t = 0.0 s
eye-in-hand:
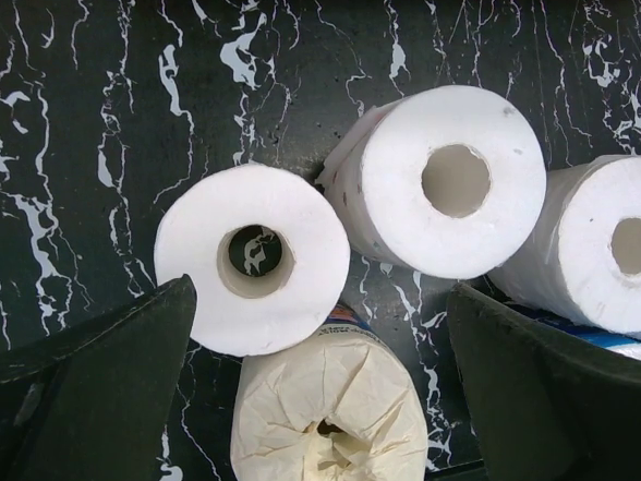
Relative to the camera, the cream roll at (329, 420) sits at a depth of 23cm.
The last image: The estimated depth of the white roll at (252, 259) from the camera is 33cm.
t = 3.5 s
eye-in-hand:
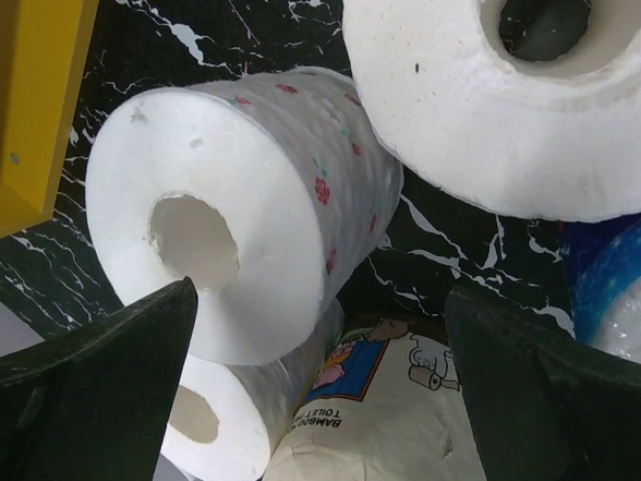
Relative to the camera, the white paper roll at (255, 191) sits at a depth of 14cm.
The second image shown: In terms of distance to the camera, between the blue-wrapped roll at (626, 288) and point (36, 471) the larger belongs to the blue-wrapped roll at (626, 288).
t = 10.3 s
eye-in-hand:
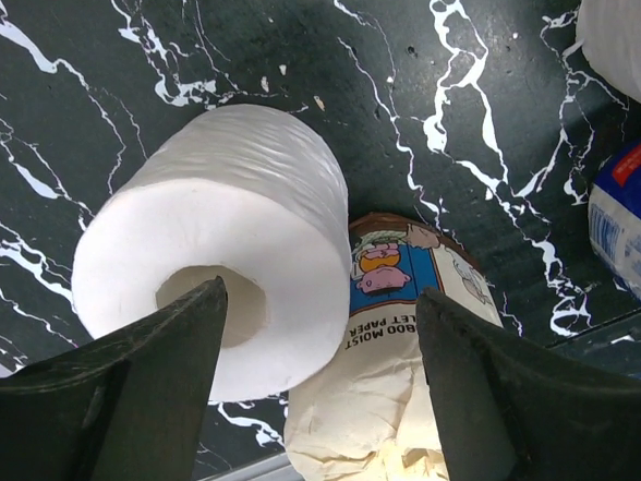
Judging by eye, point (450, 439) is 10cm from the camera.
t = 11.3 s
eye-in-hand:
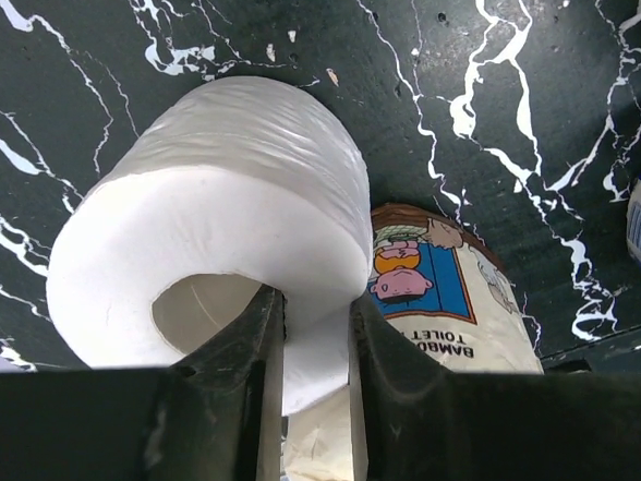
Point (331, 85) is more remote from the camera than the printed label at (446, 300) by 3cm.
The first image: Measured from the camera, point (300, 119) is 33cm away.
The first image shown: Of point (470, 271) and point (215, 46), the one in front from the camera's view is point (470, 271).
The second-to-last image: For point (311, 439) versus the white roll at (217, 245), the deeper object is point (311, 439).
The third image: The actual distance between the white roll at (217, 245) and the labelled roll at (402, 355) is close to 8cm.
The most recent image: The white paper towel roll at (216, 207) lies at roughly 11cm from the camera.
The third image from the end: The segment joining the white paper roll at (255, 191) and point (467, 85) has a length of 7cm.
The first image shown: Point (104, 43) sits 31cm from the camera.
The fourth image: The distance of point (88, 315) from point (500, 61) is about 19cm.
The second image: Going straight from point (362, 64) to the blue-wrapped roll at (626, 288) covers 9cm.
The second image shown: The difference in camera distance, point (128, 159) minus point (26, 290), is -29cm.
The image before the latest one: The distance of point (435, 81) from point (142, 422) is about 19cm.
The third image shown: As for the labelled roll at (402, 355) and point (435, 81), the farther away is point (435, 81).
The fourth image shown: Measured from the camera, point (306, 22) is 18cm away.
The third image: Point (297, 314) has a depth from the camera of 16cm.
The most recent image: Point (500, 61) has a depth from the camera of 18cm.
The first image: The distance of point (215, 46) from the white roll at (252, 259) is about 16cm.
